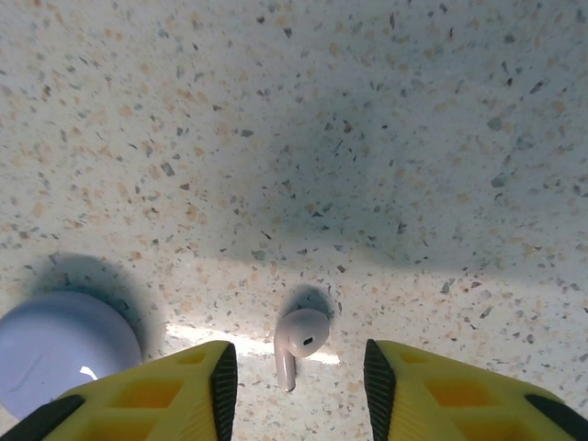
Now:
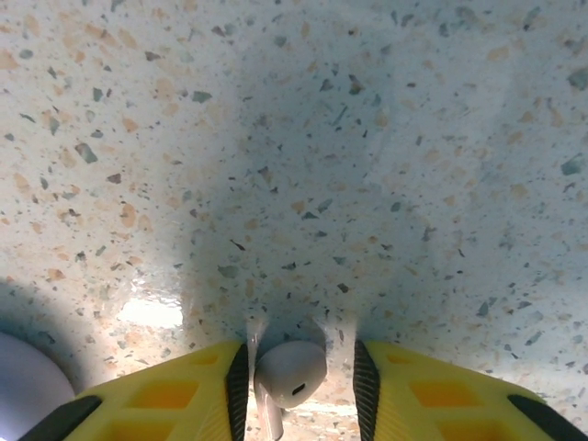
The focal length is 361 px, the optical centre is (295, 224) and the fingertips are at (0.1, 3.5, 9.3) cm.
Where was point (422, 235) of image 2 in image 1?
[396, 229]
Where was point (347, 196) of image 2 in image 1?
[343, 200]
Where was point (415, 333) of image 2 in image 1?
[395, 306]
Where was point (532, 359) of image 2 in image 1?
[487, 330]
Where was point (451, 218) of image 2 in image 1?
[416, 217]
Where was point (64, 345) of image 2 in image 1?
[135, 311]
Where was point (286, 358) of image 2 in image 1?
[298, 319]
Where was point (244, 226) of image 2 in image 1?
[271, 221]
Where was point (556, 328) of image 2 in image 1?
[502, 304]
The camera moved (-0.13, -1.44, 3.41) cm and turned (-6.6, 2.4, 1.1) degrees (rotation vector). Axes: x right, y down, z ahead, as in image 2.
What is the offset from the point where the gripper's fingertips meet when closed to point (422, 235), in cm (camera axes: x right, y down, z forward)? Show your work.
Same point in image 1: (396, 229)
Lens distortion: small
Corrected for the turn = (396, 229) rotated by (6.6, -2.4, -1.1) degrees = (380, 186)
Disparity in y = 186 - 235 = -49 px
Pixels from centre = 186 - 224 = -38 px
Depth = (focal length × move down - pixels from centre × move ahead) / disparity = (361 × (-1.44) - (-38) × 3.41) / (-49) = (-519.84 - (-129.58)) / (-49) = -390.26 / (-49) = 8.0 cm
Right of the camera = (x - centre x) × depth / focal length = (422 - 295) × 8.0 / 361 = 2.8 cm
Down from the camera = (y - centre y) × depth / focal length = (235 - 224) × 8.0 / 361 = 0.2 cm
From the fingertips = (right, down, depth) - fingertips = (2.8, 0.2, 8.0) - (0.1, 3.5, 9.3) = (2.7, -3.3, -1.3) cm
Between the fingers? no
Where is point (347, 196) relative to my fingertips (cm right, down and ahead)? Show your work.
Same point in image 1: (343, 200)
Lens distortion: small
Corrected for the turn = (343, 200) rotated by (6.6, -2.4, -1.1) degrees = (327, 157)
Disparity in y = 157 - 196 = -39 px
Pixels from centre = 157 - 224 = -67 px
Depth = (focal length × move down - pixels from centre × move ahead) / disparity = (361 × (-1.44) - (-67) × 3.41) / (-39) = (-519.84 - (-228.47)) / (-39) = -291.37 / (-39) = 7.5 cm
Right of the camera = (x - centre x) × depth / focal length = (347 - 295) × 7.5 / 361 = 1.1 cm
Down from the camera = (y - centre y) × depth / focal length = (196 - 224) × 7.5 / 361 = -0.6 cm
From the fingertips = (right, down, depth) - fingertips = (1.1, -0.6, 7.5) - (0.1, 3.5, 9.3) = (1.0, -4.1, -1.8) cm
Between the fingers? no
